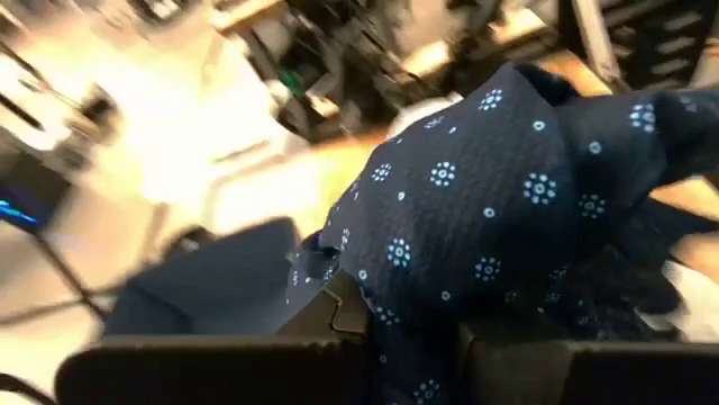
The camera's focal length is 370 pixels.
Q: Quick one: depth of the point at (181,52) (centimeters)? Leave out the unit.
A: 370.2
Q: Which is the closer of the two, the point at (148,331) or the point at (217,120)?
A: point at (148,331)
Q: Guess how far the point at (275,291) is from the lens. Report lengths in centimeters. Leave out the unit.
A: 54.4
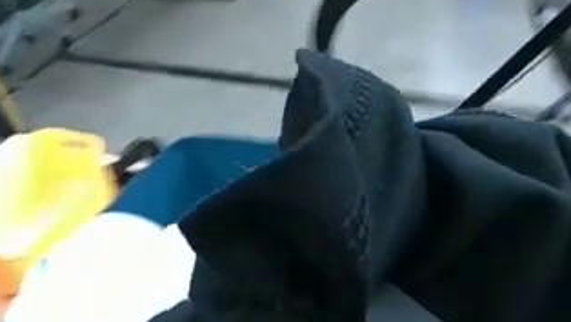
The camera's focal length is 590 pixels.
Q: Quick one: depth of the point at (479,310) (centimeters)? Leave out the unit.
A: 12.1
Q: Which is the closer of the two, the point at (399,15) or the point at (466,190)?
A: point at (466,190)
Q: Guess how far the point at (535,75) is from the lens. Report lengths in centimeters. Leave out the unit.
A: 214.1
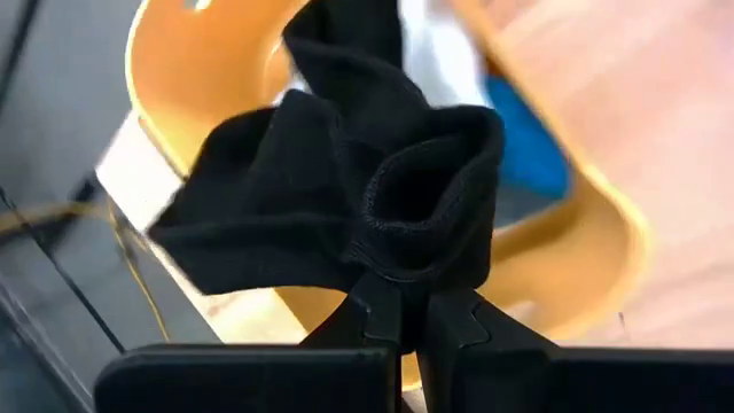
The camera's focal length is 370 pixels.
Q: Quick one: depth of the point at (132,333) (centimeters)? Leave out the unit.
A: 194.8
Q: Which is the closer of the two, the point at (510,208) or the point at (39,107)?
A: point at (510,208)
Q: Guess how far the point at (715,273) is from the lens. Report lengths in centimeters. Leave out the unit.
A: 17.6
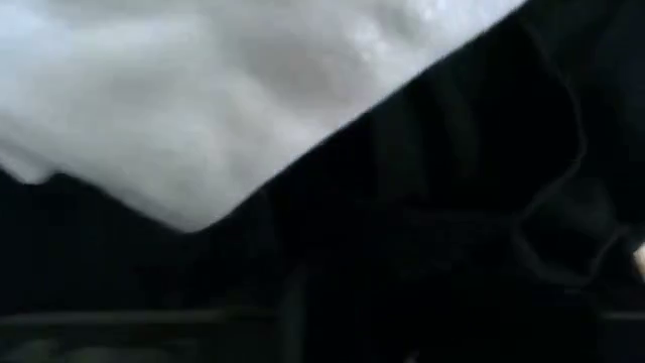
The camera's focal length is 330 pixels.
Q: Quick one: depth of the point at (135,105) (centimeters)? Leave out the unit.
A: 7.3
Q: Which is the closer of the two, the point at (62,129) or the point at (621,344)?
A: point at (621,344)
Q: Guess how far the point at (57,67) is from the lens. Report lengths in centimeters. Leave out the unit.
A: 6.8
